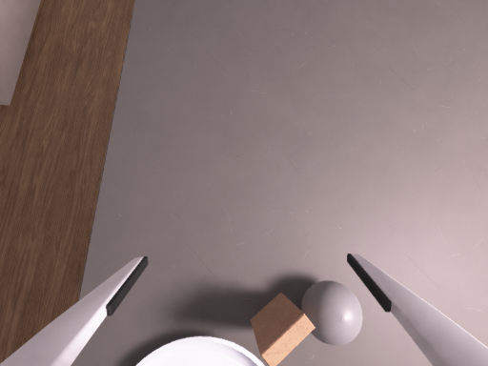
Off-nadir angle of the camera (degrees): 14
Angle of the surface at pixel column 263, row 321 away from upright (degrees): 0
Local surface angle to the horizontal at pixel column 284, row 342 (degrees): 1
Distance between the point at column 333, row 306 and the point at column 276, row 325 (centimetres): 5.6
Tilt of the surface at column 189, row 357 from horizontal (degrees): 0
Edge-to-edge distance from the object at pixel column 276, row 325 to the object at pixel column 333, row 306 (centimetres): 0.7
